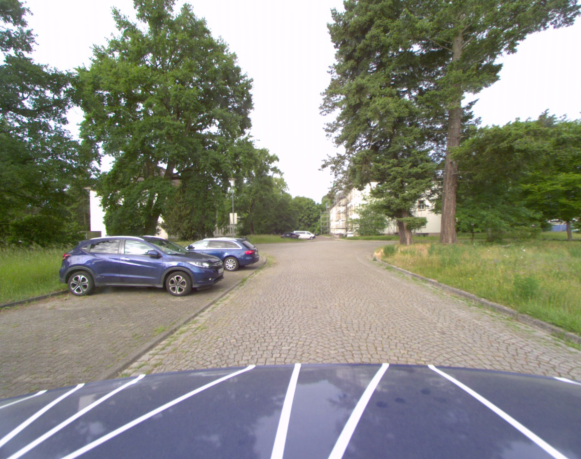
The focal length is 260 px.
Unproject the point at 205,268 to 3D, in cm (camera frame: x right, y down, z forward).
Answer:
(-227, 105, 709)

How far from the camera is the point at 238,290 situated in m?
8.38

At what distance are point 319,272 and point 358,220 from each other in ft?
123

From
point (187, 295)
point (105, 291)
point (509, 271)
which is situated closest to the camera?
point (187, 295)

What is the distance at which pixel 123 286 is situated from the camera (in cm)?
683

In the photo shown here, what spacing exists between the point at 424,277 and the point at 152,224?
26870 mm

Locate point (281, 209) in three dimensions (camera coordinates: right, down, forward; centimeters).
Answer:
(-232, -575, 7641)

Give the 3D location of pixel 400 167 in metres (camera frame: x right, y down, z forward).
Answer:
(7.78, -4.37, 18.10)

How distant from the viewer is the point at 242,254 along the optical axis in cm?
1141

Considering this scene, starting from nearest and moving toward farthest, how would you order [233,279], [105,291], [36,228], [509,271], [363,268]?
[509,271]
[105,291]
[233,279]
[363,268]
[36,228]

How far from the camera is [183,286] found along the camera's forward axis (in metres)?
6.70

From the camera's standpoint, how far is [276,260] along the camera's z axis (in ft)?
54.4

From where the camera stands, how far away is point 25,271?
312 inches

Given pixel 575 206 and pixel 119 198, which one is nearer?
pixel 575 206

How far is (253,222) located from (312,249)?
134 ft

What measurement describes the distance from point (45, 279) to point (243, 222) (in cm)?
5836

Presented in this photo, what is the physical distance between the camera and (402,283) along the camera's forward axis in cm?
857

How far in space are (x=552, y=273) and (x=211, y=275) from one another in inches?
375

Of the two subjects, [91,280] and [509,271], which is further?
[509,271]

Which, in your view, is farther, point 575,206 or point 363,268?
point 575,206

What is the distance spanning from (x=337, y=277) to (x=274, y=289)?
280cm

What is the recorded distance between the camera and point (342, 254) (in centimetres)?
1880

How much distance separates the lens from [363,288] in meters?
7.60
